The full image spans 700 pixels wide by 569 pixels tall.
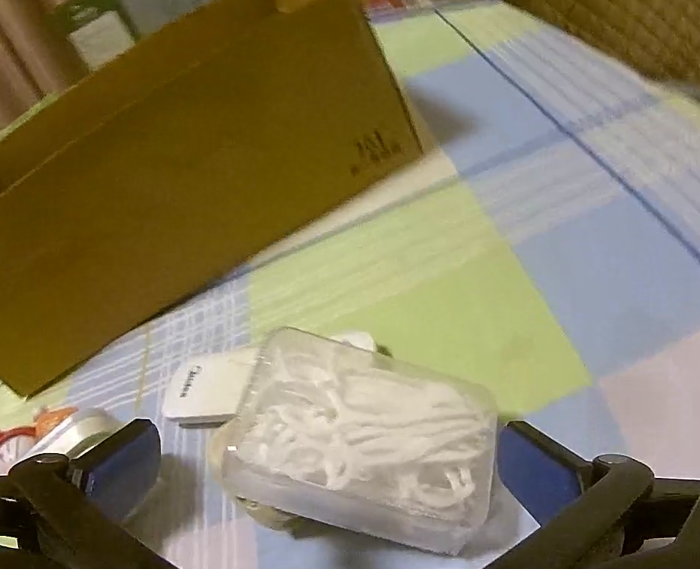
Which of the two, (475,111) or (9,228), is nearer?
(9,228)

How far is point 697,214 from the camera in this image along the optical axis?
0.803 ft

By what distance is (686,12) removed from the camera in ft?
2.15

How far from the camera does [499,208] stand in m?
0.31

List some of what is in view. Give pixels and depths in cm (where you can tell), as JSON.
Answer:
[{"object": "brown cardboard box", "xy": [180, 171], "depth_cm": 31.5}, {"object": "clear plastic floss-pick box", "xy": [356, 436]}, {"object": "white plug", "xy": [207, 392], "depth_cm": 27.4}]

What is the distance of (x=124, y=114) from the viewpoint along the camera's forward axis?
11.16 inches

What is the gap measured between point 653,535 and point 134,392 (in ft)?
1.00

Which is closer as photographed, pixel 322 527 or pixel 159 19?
pixel 322 527

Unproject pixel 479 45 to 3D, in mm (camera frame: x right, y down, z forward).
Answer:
(121, -220, 478)

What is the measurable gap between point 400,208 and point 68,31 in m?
0.45

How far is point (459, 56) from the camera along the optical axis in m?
0.47

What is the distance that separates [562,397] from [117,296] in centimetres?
27.3

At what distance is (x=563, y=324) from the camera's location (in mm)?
236

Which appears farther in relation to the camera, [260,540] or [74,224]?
[74,224]

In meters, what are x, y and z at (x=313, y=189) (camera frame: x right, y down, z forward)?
(-0.023, -0.061, 0.356)

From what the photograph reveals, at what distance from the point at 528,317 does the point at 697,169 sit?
13.8 centimetres

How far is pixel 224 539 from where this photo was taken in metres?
0.22

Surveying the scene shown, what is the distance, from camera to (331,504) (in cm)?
16.8
